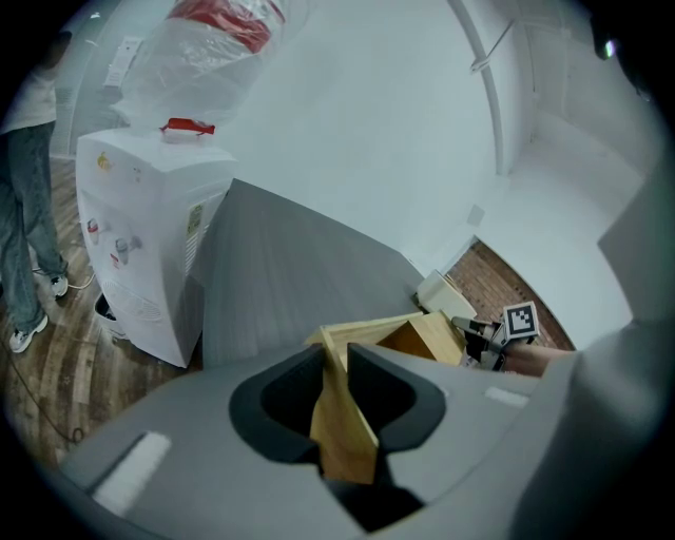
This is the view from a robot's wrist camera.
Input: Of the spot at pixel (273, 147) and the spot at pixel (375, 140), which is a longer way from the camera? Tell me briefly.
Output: My answer is the spot at pixel (375, 140).
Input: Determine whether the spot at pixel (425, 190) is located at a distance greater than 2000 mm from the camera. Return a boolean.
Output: false
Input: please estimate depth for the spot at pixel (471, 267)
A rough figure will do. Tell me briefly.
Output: Roughly 1421 mm from the viewpoint.
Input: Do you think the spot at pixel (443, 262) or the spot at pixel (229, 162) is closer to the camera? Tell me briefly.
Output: The spot at pixel (229, 162) is nearer the lens.
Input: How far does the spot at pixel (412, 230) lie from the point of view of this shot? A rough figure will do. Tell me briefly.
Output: Maybe 1065 mm.
